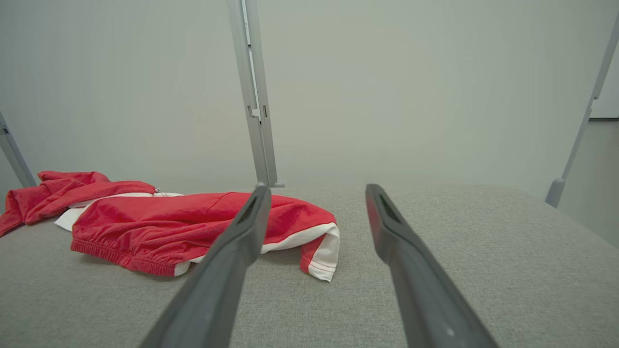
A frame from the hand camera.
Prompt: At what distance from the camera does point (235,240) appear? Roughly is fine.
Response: 8 centimeters or so.

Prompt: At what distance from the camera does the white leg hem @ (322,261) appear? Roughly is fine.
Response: 27 centimeters or so.

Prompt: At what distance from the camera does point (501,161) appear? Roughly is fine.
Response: 74 centimeters or so.

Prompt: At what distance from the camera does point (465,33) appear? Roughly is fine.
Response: 62 centimeters or so.

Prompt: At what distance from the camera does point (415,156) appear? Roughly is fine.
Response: 76 centimeters or so.

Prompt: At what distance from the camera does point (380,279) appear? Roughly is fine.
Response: 27 centimeters or so.

